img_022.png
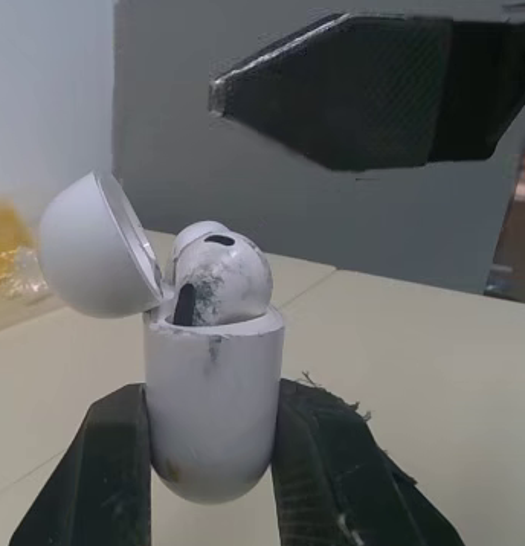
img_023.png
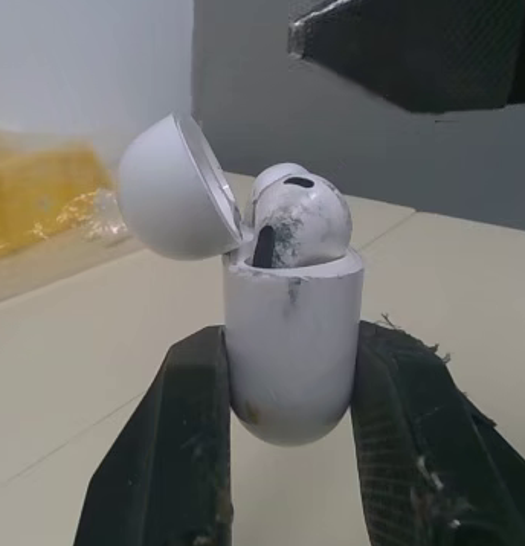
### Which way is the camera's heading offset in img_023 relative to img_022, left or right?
left

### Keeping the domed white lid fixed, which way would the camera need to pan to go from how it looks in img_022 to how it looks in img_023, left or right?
left

